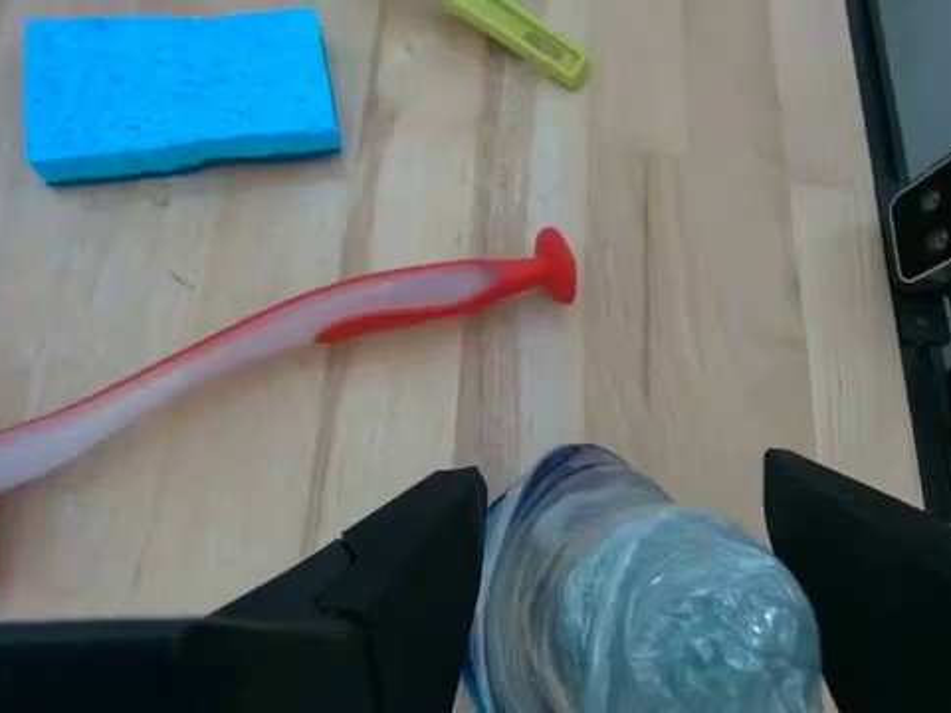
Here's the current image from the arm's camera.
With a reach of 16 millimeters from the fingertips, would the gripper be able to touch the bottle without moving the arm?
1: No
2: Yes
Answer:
1
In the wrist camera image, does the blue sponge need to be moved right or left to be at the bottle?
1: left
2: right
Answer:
2
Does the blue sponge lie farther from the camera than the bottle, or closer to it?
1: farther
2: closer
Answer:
1
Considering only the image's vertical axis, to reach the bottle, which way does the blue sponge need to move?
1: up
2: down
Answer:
2
